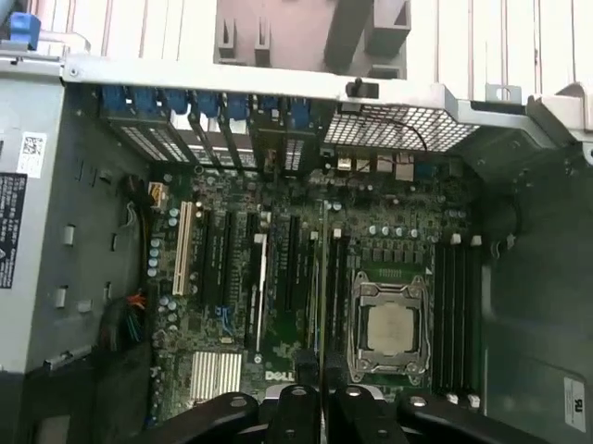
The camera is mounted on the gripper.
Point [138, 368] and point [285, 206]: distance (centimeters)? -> 18.9 cm.
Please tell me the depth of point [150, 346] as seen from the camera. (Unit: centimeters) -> 33.5 cm.
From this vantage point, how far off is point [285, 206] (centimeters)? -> 35.9 cm.
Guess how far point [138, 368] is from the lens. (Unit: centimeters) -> 28.7 cm.
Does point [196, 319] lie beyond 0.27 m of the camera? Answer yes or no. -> Yes.
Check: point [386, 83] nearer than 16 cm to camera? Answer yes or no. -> No.
